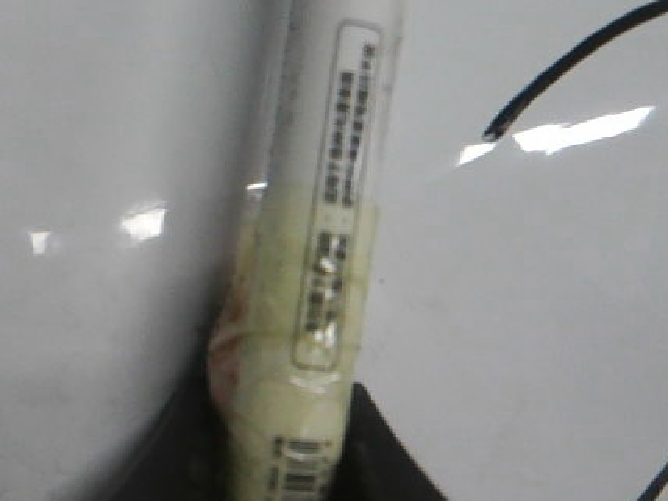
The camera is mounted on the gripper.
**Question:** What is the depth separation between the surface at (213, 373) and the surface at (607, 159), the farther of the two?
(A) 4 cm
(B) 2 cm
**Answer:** A

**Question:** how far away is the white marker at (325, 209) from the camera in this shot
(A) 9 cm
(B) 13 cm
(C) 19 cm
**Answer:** A

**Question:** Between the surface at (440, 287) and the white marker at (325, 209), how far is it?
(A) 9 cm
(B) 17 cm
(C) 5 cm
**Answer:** C

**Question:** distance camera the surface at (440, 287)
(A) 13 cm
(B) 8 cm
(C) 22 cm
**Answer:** A

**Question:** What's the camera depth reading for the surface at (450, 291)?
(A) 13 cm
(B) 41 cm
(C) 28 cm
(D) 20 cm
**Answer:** A

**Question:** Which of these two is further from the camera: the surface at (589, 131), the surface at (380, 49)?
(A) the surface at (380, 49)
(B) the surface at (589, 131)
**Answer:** B

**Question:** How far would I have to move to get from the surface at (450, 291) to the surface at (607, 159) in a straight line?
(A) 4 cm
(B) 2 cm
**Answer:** A

